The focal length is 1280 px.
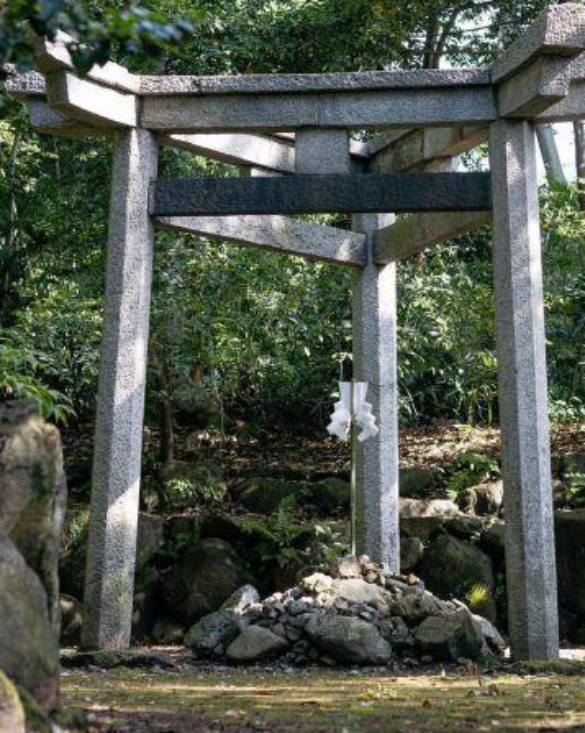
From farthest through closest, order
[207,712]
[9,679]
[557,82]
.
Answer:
1. [557,82]
2. [207,712]
3. [9,679]

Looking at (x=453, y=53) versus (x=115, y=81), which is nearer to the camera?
(x=115, y=81)

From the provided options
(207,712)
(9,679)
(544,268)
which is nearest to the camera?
(9,679)

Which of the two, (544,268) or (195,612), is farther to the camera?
(544,268)

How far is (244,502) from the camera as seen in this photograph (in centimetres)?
1119

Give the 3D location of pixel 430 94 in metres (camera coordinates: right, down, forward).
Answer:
(0.83, -1.65, 7.67)

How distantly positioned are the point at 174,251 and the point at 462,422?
410 cm

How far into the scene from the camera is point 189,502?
1123 cm

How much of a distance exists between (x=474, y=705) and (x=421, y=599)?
103 inches

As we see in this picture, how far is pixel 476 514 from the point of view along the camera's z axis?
418 inches

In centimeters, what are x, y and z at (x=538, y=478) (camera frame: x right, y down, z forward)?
(142, 64, 735)

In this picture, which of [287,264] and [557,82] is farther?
[287,264]

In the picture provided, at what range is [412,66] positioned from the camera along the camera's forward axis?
12.8 meters

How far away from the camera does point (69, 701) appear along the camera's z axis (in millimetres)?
5259

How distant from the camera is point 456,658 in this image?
299 inches

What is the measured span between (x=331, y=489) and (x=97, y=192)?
3215mm

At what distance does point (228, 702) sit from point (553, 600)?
259 centimetres

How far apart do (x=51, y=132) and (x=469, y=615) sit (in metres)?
4.05

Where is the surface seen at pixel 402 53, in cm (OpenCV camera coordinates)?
(107, -306, 1234)

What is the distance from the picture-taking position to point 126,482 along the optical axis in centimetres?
775

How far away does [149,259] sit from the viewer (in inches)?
315

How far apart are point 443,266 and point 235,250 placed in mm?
2571

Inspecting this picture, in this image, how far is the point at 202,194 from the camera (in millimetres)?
7844
